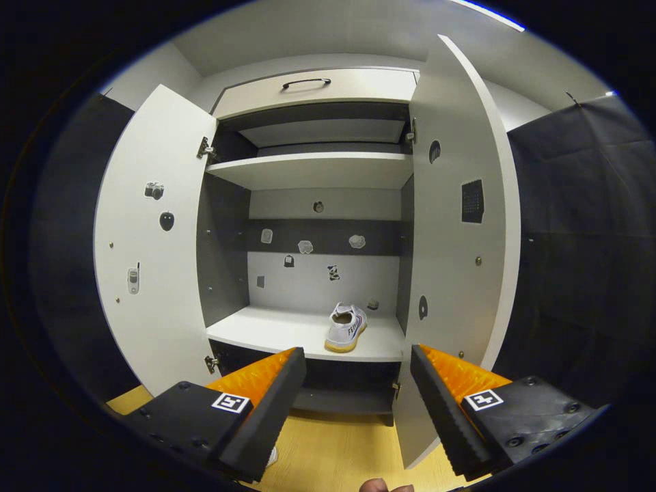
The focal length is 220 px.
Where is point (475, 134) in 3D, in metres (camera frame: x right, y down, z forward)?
(0.126, -0.116, 0.139)

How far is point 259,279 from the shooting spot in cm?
71.4

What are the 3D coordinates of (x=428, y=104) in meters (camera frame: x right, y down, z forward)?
(0.144, -0.249, 0.244)

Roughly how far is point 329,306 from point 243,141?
65.1 cm

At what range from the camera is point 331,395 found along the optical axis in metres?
0.45

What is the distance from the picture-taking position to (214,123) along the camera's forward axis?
40.9 cm

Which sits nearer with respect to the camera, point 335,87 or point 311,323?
point 335,87

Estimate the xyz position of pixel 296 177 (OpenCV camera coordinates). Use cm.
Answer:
(-8.5, -20.4, 54.9)

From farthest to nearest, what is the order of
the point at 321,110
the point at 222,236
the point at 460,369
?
the point at 222,236 → the point at 321,110 → the point at 460,369

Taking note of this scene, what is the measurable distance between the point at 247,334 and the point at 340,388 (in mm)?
301

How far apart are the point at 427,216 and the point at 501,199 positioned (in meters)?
0.18

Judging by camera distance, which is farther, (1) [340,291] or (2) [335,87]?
(1) [340,291]

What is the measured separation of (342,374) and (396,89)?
2.862ft

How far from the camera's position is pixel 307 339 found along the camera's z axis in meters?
0.47

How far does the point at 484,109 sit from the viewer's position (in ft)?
0.37

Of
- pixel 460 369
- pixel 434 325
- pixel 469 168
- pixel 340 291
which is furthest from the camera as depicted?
pixel 340 291

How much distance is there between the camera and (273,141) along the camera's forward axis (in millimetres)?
638

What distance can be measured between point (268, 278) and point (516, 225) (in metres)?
0.70

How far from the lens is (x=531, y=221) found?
0.66 m

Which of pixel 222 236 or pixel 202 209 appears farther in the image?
pixel 222 236

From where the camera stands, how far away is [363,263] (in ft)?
2.15

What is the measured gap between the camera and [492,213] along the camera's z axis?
12.9 cm

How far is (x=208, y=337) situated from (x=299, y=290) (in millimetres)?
336
